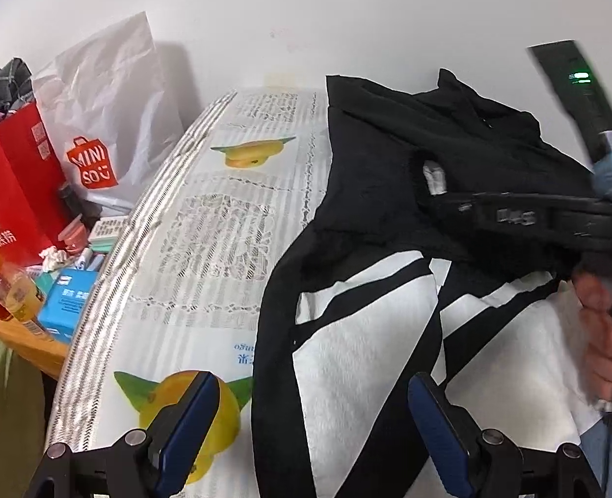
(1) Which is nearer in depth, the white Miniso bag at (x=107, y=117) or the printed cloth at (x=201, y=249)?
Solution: The printed cloth.
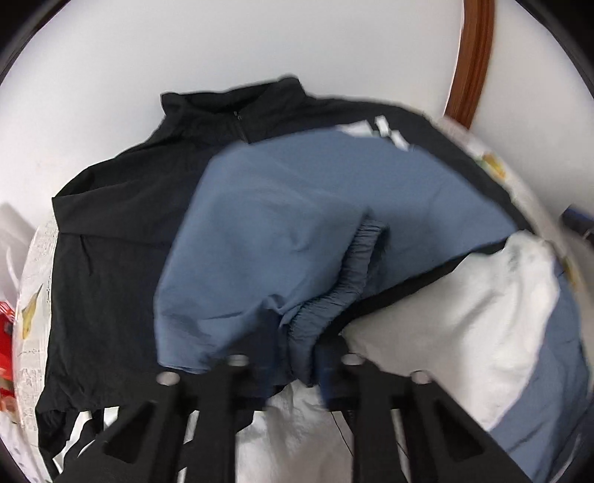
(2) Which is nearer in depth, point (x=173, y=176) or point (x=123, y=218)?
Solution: Point (x=123, y=218).
